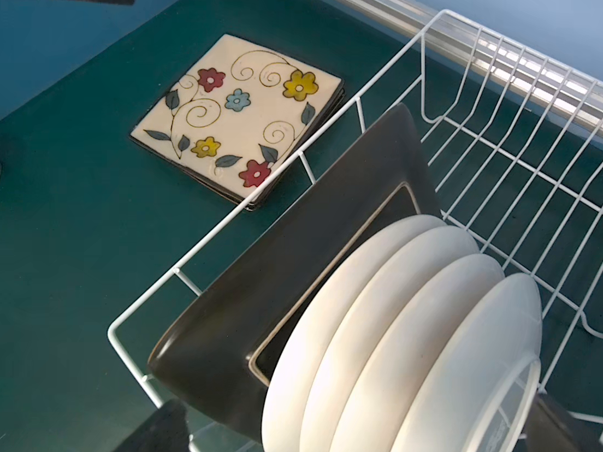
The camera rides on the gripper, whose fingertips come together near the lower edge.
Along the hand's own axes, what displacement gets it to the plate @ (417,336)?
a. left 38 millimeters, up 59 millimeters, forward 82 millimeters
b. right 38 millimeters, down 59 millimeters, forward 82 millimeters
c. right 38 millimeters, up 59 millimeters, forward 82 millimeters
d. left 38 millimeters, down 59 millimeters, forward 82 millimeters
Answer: b. right 38 millimeters, down 59 millimeters, forward 82 millimeters
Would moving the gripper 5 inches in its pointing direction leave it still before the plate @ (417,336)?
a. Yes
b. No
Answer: b. No
